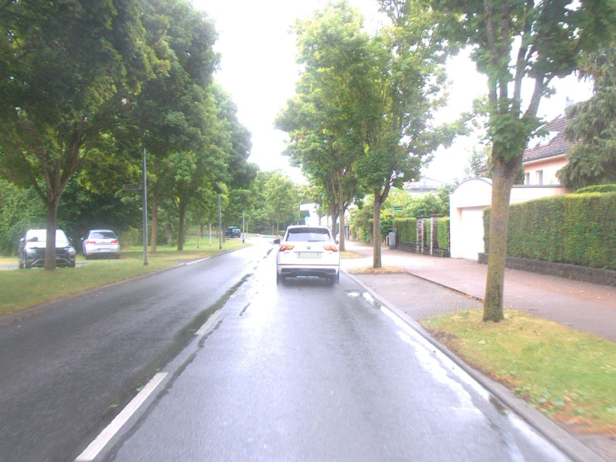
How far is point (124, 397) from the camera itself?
6.59m

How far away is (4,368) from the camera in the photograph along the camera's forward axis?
8.01 meters

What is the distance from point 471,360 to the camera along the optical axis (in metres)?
8.47

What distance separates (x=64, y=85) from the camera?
16.7 m

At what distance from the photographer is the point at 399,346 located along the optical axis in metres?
9.88

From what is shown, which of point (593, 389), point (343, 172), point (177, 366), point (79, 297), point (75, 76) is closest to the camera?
point (593, 389)

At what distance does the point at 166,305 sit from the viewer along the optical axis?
1467cm

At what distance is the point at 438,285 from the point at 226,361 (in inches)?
458

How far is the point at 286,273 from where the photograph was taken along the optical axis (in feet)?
64.9

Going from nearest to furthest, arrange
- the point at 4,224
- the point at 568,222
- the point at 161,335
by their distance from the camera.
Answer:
the point at 161,335, the point at 568,222, the point at 4,224

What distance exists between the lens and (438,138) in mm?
24530

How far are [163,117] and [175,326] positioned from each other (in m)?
12.6

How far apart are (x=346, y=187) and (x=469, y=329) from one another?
34.4m

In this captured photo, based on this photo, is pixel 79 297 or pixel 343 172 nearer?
pixel 79 297

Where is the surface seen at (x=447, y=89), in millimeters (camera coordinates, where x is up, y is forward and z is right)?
(4940, 26668, 5130)

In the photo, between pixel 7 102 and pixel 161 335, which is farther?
pixel 7 102

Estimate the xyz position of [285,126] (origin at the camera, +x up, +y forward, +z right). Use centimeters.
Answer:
(375, 2736, -85)

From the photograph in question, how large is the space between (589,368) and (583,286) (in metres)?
10.5

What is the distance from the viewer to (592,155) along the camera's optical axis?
28568 mm

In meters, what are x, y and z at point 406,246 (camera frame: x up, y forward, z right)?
(-0.96, 48.27, 6.56)

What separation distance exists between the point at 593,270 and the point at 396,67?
35.1 ft

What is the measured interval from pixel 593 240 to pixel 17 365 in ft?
48.3

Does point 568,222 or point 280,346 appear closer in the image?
point 280,346
